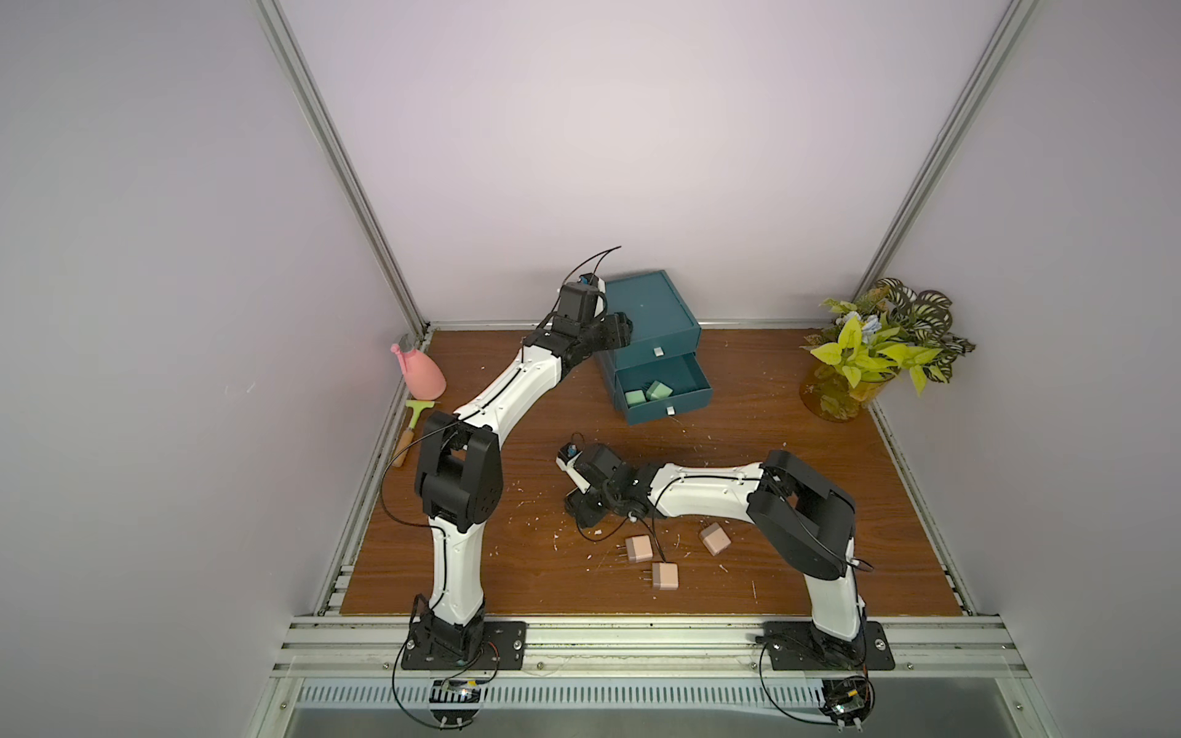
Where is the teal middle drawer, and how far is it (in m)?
(692, 394), 0.901 m
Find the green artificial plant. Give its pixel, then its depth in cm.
(895, 326), 86.9 cm
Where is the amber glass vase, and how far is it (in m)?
(844, 381), 0.799 m
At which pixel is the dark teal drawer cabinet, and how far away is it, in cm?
(659, 370), 91.8 cm
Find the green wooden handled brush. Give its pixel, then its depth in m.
(414, 404), 1.081 m
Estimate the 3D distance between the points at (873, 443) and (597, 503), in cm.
67.1
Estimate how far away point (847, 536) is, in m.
0.51
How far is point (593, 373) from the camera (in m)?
1.14
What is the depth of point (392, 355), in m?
0.94
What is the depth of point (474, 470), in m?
0.52
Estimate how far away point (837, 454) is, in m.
0.97
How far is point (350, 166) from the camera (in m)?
0.92
